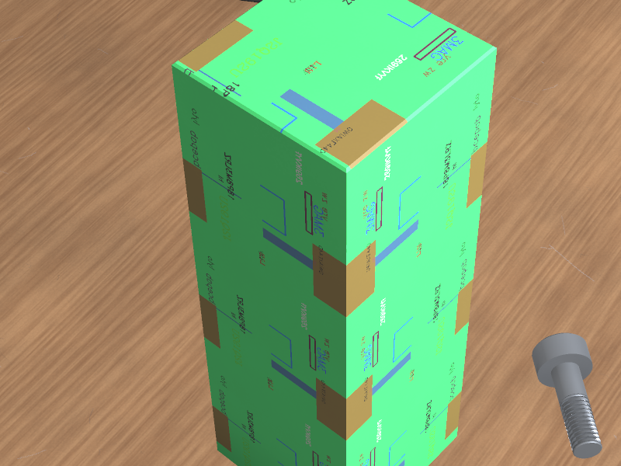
<question>For this image, determine the depth of the bolt at pixel [567, 376].</question>
<answer>about 57.5 cm</answer>
<question>Tell me which of pixel [610, 51] and the box at pixel [335, 226] sits nearer to the lens.</question>
<answer>the box at pixel [335, 226]</answer>
<question>What distance is there between the box at pixel [335, 226] and the bolt at pixel [567, 376]?</question>
<answer>about 19.9 cm</answer>
<question>From the camera, how far is pixel [387, 341]?</question>
<answer>about 47.2 cm</answer>
